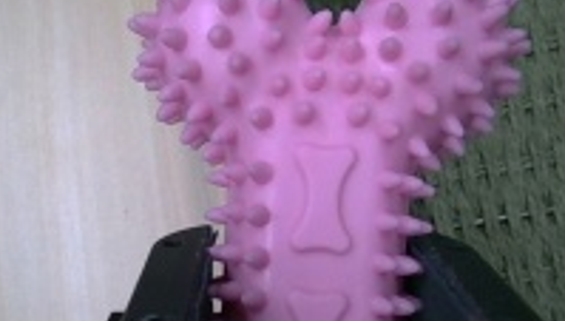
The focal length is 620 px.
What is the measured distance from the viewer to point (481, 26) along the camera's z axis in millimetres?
83

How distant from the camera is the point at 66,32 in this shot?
12.21 inches

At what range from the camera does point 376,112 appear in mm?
80

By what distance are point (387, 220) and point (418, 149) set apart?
0.010m

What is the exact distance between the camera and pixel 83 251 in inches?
10.99

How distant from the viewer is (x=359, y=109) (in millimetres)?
79

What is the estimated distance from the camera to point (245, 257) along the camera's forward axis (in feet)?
0.253

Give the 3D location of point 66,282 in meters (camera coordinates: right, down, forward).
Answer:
(-0.100, 0.056, 0.275)

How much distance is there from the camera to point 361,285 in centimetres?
7.6

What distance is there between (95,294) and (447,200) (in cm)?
16.3

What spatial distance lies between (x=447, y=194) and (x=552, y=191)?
4.4 centimetres

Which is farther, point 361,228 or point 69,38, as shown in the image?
point 69,38

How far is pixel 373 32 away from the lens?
8.3 centimetres

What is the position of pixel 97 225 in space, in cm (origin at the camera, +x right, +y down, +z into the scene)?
(-8.6, 3.1, 28.2)

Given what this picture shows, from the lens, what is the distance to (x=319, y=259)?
0.076 m

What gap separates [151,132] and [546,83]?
0.181 meters

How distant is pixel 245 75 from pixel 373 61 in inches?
0.64

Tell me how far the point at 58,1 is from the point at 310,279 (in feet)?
0.927

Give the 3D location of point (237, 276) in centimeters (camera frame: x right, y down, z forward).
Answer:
(-0.6, 1.5, 7.9)

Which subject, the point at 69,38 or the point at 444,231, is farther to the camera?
the point at 69,38

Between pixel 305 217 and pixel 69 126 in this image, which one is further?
pixel 69 126

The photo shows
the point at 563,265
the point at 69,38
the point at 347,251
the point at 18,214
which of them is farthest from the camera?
the point at 69,38

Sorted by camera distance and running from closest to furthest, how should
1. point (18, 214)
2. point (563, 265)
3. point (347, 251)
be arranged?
point (347, 251), point (563, 265), point (18, 214)
